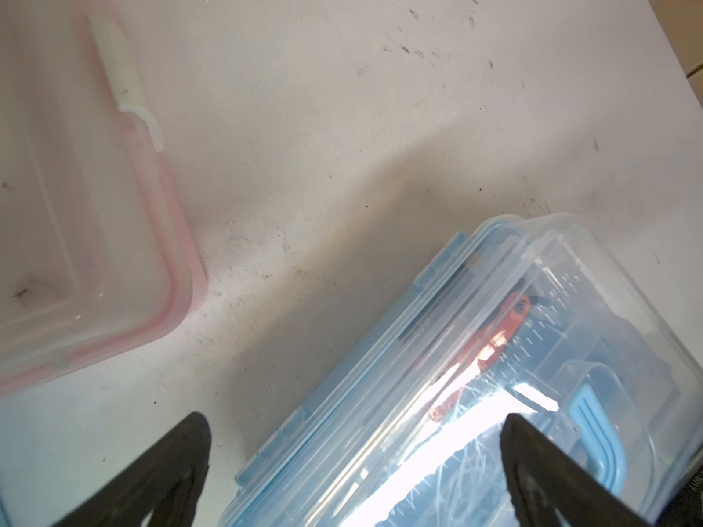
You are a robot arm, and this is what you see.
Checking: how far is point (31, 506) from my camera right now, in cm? about 20.1 centimeters
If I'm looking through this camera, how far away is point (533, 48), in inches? about 12.0 inches
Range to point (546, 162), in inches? about 11.6 inches
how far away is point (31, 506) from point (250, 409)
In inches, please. about 5.8 inches
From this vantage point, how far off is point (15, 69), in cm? about 11.1 centimeters
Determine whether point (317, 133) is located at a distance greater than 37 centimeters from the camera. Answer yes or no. no
